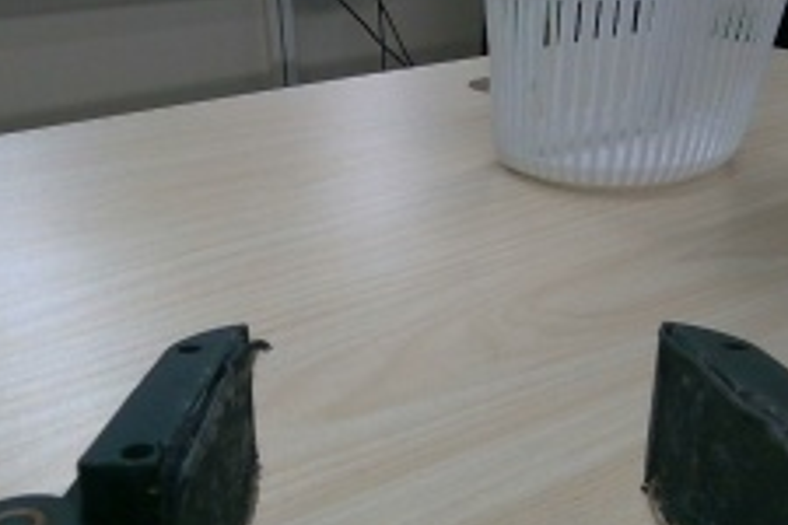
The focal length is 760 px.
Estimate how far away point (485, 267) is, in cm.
28.8
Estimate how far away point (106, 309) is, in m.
0.265
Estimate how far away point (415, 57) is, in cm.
187.3
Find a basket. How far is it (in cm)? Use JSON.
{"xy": [639, 68], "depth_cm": 31.7}
